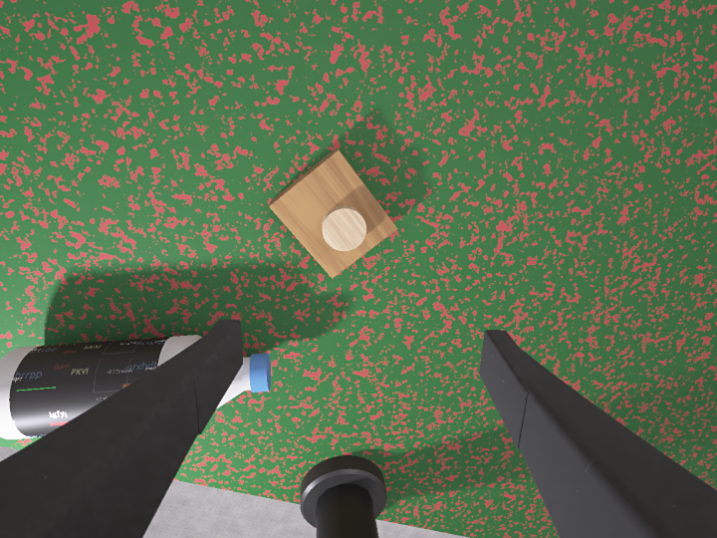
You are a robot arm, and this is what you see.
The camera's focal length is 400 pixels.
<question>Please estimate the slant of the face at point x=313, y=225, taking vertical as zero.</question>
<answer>90 degrees.</answer>
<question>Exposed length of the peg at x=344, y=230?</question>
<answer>11 millimeters.</answer>
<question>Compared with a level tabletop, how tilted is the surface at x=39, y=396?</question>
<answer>28 degrees.</answer>
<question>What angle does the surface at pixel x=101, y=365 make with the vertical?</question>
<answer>31 degrees.</answer>
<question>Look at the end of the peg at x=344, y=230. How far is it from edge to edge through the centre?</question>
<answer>32 millimeters.</answer>
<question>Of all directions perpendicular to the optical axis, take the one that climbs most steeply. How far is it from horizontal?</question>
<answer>22 degrees.</answer>
